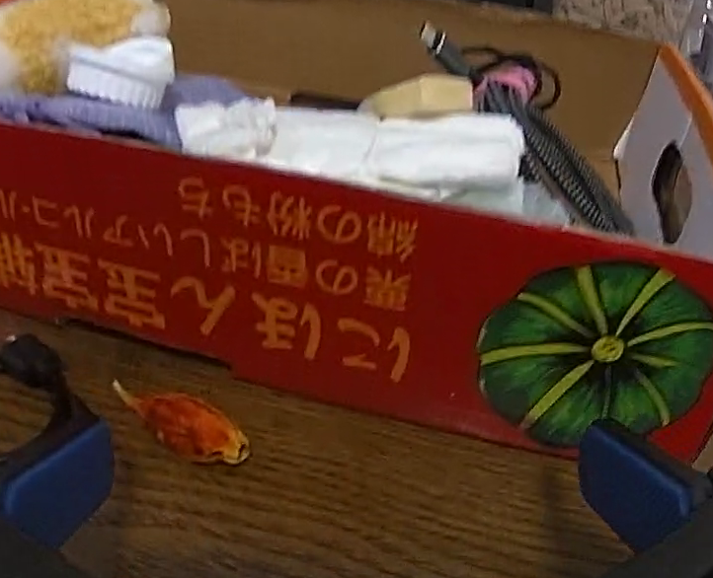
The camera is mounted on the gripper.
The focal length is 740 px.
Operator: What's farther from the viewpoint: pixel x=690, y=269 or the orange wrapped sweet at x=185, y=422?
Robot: The orange wrapped sweet at x=185, y=422.
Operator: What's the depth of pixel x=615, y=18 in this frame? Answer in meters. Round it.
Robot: 0.47 m.
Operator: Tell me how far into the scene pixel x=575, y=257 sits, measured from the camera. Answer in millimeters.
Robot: 157 mm.
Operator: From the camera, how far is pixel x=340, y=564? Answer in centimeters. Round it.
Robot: 16 cm.
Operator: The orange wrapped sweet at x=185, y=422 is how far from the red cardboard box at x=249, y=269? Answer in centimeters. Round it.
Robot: 4 cm.
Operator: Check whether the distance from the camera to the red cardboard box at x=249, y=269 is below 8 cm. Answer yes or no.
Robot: No.
